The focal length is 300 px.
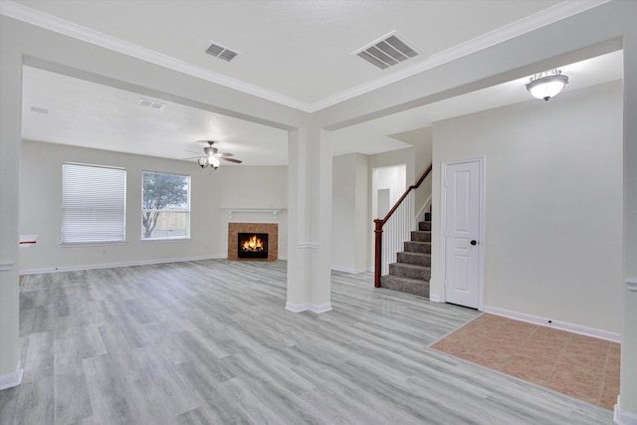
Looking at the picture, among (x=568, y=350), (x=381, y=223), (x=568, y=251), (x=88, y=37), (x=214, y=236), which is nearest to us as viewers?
(x=88, y=37)

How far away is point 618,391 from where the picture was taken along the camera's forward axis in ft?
7.71

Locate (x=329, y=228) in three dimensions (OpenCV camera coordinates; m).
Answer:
(0.17, 0.23, 4.38)

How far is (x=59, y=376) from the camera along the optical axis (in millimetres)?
2465

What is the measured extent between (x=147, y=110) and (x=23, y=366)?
11.0 feet

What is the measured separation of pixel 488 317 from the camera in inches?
161

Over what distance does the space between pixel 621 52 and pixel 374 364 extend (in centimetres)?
365

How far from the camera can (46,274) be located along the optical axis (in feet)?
21.2

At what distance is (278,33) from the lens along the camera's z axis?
8.30ft

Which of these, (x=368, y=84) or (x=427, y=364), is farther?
(x=368, y=84)

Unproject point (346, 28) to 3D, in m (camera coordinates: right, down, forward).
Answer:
(0.23, -1.50, 2.45)

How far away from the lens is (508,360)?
2861 millimetres

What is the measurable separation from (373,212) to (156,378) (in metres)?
5.80

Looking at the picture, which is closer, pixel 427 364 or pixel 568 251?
pixel 427 364

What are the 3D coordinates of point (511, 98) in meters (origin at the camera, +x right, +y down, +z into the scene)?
(2.45, -1.46, 3.83)

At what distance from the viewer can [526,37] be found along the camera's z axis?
92.9 inches

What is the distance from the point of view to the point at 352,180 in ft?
23.2

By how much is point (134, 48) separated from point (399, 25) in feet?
7.66

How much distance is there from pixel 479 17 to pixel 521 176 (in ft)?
8.10

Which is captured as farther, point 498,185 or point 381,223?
point 381,223

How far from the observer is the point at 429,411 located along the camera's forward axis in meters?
2.08

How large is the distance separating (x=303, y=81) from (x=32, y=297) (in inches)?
211

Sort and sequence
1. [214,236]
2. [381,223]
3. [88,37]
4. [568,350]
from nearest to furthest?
[88,37] < [568,350] < [381,223] < [214,236]
